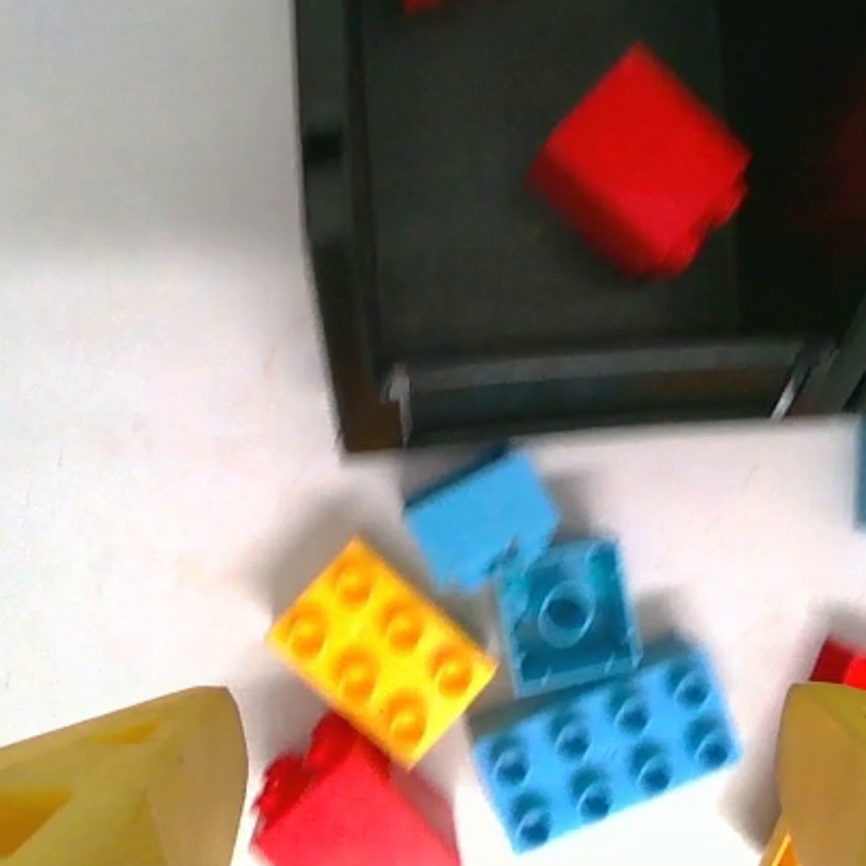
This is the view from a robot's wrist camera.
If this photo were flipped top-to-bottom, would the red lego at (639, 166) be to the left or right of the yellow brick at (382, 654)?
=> right
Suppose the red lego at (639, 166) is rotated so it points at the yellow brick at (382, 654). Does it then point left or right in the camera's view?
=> left
